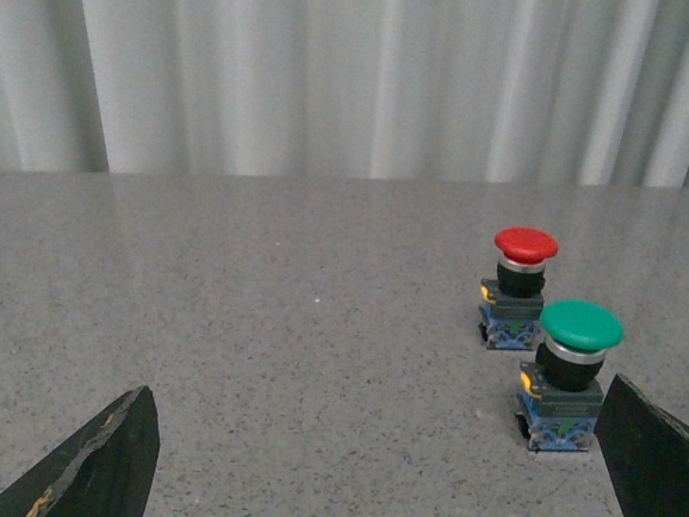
Operator: What's the depth of the point at 31,266 in this frame?
[a] 4.1 inches
[b] 11.2 inches
[c] 6.8 inches
[d] 18.4 inches
Robot: d
Operator: Guess how far the point at 240,206 is from the lens.
[a] 12.5 inches
[b] 6.6 inches
[c] 23.9 inches
Robot: c
Operator: Say which is more distant from the camera: the point at 572,489 or the point at 293,27.
[a] the point at 572,489
[b] the point at 293,27
Robot: b
Operator: how far away is the point at 258,286 from the camera in this shot
[a] 17.7 inches
[b] 9.5 inches
Robot: a
